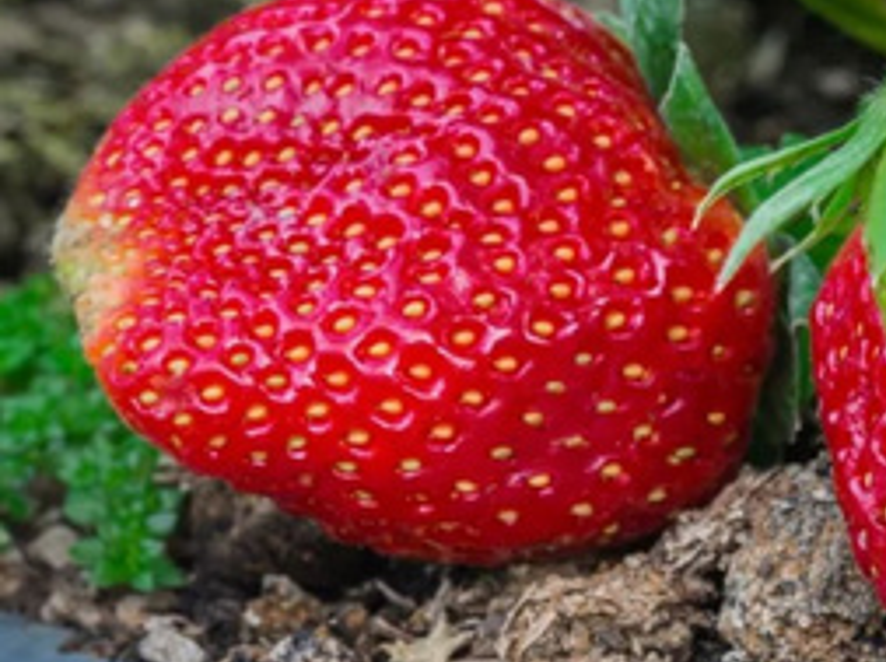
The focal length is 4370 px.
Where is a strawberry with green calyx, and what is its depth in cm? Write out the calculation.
Pixel: (421, 271)
Endpoints: (92, 159), (758, 390)
Apparent span = √((758 - 92)² + (390 - 159)²) = 705 px
Physical span ≈ 4.2 cm
Depth = focal length · physical span / apparent span = 4370 · 4.2 / 705 = 26.0 cm
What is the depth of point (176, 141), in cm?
26.6
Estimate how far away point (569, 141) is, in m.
0.263
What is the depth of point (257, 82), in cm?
26.6
